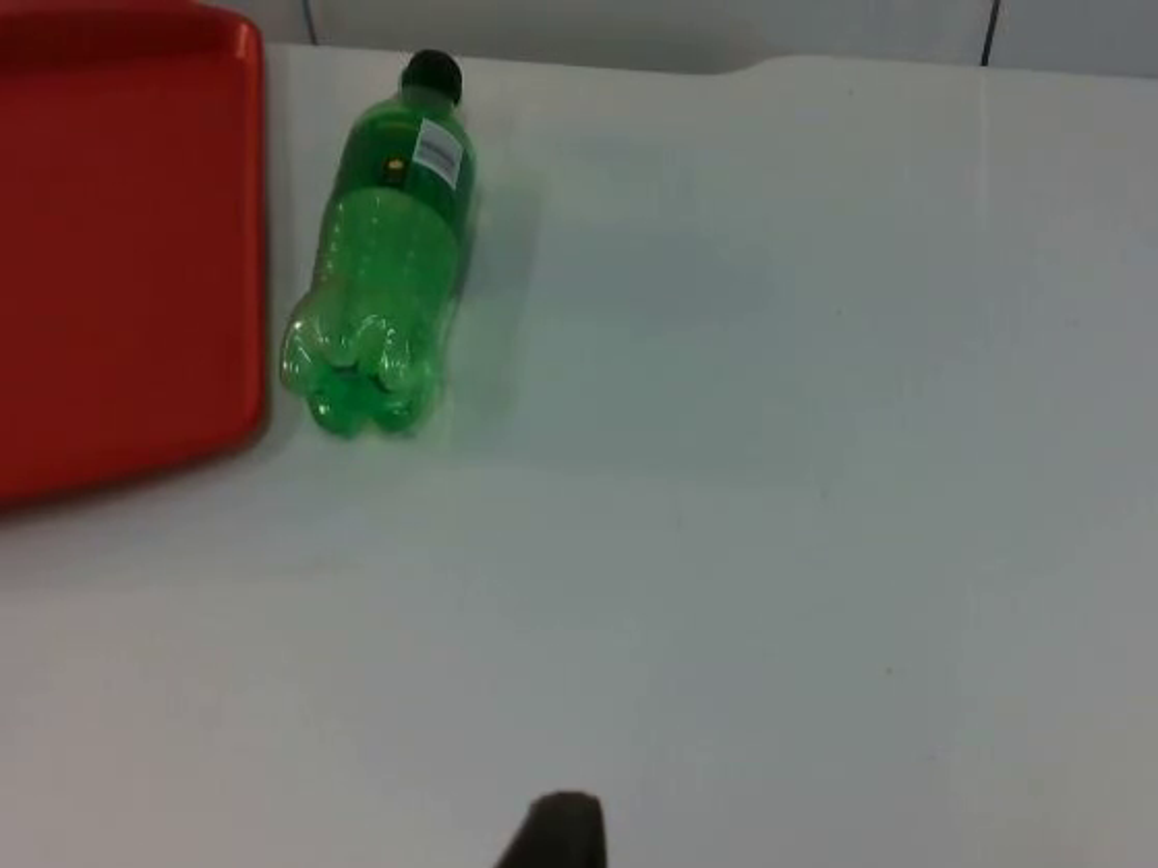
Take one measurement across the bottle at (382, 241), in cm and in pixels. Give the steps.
Physical size ≈ 6.0 cm
Edge pixels: (321, 228), (462, 259)
Size in pixels = √((462 − 321)² + (259 − 228)²) = 144 px
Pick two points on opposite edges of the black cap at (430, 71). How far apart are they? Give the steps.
Physical size ≈ 2.6 cm
Edge pixels: (409, 65), (460, 81)
Size in pixels = √((460 − 409)² + (81 − 65)²) = 53 px
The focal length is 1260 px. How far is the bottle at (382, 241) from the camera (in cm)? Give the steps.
Depth = focal length × physical size / size in pixels = 1260 × 6.0 / 144 = 52.5 cm
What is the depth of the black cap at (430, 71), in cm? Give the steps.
Depth = focal length × physical size / size in pixels = 1260 × 2.6 / 53 = 61.8 cm
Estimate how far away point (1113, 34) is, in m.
0.677
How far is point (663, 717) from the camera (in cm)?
43.7
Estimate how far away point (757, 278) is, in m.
0.587
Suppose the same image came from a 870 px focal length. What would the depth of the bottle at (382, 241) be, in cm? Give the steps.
Depth = focal length × physical size / size in pixels = 870 × 6.0 / 144 = 36.2 cm
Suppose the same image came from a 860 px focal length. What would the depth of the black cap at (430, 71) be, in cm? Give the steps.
Depth = focal length × physical size / size in pixels = 860 × 2.6 / 53 = 42.2 cm
